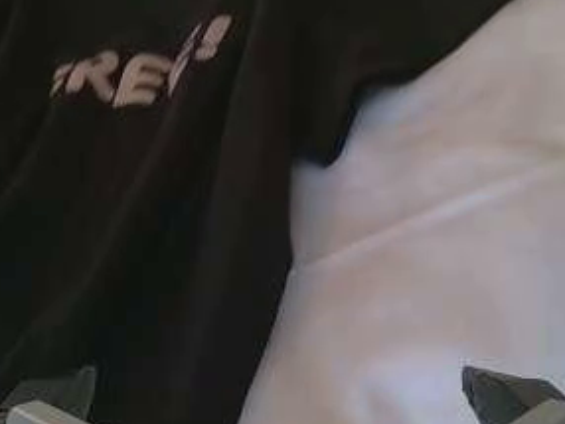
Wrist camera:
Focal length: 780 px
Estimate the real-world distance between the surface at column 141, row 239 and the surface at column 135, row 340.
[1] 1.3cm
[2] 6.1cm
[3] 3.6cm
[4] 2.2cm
[2]
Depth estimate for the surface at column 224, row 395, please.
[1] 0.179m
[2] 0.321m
[2]
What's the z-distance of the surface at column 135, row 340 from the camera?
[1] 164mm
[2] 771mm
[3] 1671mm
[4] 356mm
[4]
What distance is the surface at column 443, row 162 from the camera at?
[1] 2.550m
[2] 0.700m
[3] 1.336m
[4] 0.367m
[4]
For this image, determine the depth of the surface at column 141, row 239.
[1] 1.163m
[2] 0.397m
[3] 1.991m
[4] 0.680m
[2]
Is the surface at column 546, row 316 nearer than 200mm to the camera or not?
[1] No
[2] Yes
[1]
